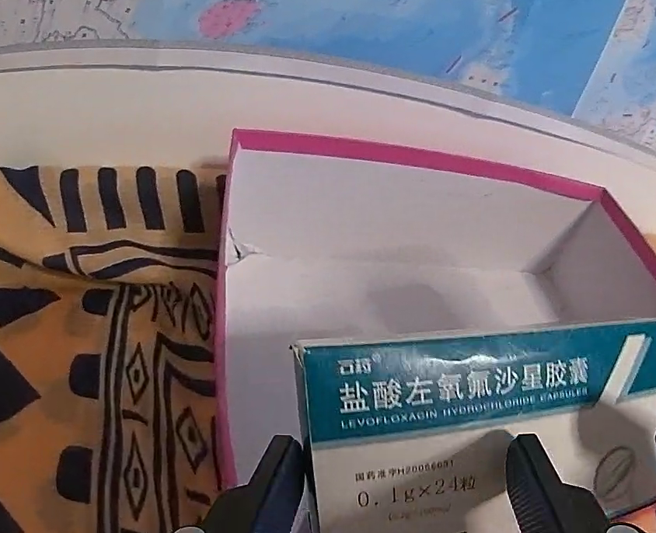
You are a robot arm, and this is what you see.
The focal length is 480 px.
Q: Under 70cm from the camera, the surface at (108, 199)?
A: Yep.
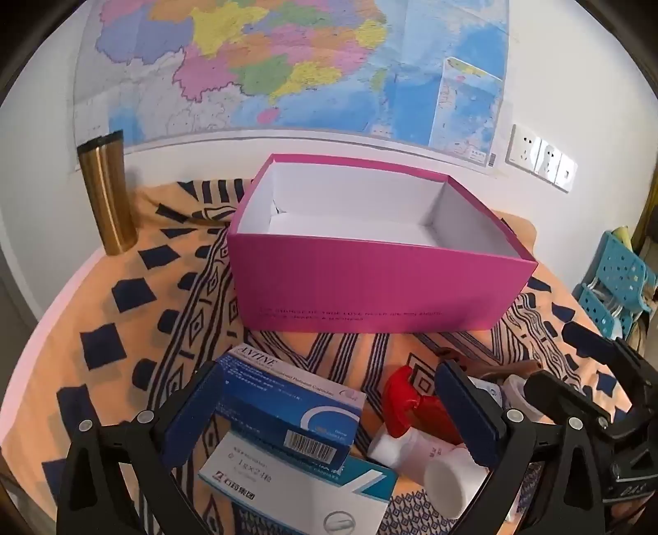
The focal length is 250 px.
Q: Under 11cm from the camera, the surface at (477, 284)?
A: Nope.
